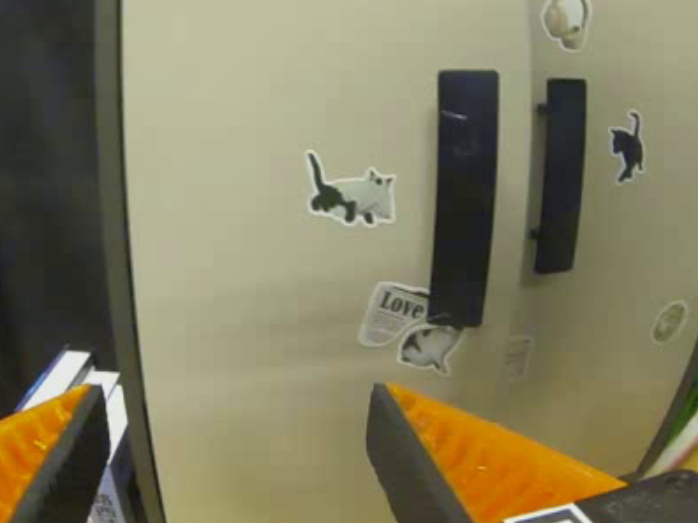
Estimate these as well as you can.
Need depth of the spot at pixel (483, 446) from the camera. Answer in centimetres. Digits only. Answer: 12.0
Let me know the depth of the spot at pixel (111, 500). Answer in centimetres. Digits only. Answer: 45.2
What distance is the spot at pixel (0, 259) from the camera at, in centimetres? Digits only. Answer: 69.0
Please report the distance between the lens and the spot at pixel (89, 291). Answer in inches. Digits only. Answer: 29.5
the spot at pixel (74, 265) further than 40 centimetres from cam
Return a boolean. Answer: true
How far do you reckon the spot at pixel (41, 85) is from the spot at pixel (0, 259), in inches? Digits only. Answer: 11.4
